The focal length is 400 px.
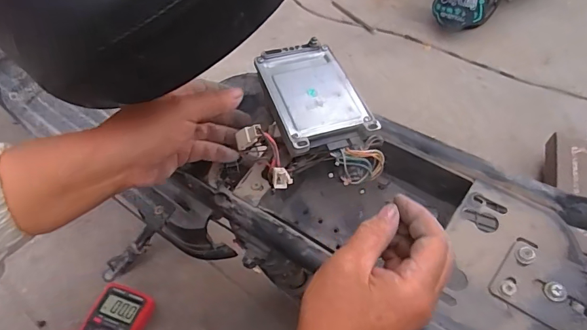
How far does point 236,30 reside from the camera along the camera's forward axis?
0.216 m

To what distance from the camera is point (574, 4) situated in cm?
204.3

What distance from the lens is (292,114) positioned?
14.13 inches

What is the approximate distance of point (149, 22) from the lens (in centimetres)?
18.3

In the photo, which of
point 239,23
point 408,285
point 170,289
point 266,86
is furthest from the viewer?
point 170,289

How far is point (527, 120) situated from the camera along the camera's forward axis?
50.90 inches

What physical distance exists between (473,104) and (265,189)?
1.148 m

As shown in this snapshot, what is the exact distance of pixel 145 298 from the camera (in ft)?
2.345

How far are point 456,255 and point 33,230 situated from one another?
32.9 centimetres

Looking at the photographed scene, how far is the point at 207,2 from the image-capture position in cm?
19.1

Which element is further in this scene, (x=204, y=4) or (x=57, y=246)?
(x=57, y=246)

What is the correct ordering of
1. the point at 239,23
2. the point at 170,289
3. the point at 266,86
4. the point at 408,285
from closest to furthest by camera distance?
the point at 239,23 < the point at 408,285 < the point at 266,86 < the point at 170,289

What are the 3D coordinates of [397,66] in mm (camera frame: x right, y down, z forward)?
(385, -365, 1519)

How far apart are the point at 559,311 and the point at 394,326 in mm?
136

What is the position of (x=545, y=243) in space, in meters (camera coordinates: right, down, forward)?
(0.195, 0.061, 0.318)

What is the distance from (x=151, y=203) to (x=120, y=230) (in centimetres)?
31.7

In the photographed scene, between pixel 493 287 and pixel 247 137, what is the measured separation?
0.220 m

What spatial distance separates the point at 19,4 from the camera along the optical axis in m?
0.242

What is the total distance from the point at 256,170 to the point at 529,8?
2.056 meters

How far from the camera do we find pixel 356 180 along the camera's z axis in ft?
1.214

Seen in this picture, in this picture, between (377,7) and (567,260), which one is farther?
(377,7)

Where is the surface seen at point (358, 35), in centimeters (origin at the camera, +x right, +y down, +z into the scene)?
(25.4, -51.7, 162.8)

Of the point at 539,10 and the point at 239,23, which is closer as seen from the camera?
the point at 239,23
